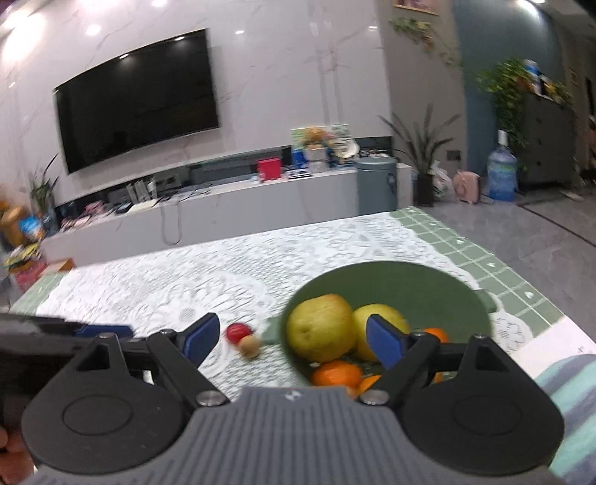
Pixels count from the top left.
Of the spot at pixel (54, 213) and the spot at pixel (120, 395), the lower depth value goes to the spot at pixel (120, 395).
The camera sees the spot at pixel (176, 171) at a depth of 1.75 m.
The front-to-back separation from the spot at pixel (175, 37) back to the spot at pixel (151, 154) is 0.37 m.
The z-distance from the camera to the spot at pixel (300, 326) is 0.23 m.
